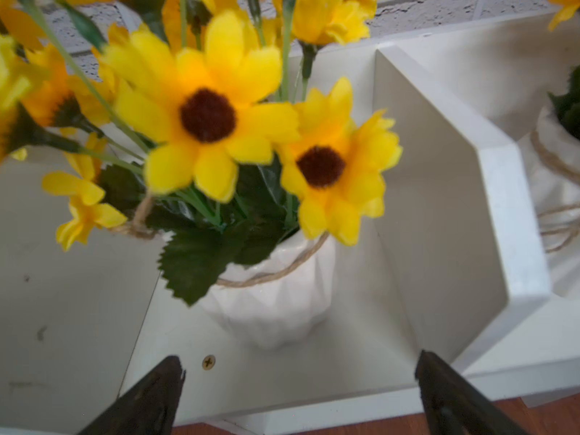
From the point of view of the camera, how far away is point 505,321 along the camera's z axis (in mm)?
69

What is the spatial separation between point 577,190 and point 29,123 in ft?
0.69

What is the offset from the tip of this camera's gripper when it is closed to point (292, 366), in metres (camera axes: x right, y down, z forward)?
(-0.004, 0.029, 0.045)

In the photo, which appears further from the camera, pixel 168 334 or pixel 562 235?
pixel 168 334

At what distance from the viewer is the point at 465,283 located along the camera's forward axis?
79 millimetres

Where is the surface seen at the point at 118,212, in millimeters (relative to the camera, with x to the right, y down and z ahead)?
(-60, -2, 90)

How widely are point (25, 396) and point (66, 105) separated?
0.356 ft

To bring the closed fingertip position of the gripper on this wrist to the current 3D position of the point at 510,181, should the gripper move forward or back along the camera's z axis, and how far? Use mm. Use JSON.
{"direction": "back", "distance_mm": 30}

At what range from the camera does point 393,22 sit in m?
0.34

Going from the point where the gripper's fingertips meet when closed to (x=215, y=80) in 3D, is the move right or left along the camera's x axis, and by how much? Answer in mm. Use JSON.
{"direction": "left", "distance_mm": 23}

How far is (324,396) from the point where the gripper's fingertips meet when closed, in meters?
0.05

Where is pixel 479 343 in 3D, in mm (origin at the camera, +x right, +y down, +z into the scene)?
(66, 41, 81)

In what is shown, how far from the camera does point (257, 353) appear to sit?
14.7cm

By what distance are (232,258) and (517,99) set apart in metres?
0.21

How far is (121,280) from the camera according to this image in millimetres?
159

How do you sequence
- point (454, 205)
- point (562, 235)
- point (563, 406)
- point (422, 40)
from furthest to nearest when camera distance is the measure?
point (563, 406) → point (422, 40) → point (562, 235) → point (454, 205)

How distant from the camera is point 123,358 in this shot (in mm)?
152

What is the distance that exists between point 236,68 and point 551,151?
0.15m

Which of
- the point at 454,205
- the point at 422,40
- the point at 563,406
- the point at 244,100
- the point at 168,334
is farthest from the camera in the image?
the point at 563,406

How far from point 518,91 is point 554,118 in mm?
51

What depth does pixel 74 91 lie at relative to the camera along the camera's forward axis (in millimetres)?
87

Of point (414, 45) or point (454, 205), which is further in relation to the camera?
point (414, 45)

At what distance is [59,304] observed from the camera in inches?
4.78

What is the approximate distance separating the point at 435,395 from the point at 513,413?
0.35 metres

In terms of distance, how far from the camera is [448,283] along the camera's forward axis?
0.09 metres

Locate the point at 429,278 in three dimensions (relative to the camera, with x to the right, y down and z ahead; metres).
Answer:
(0.063, 0.026, 0.107)
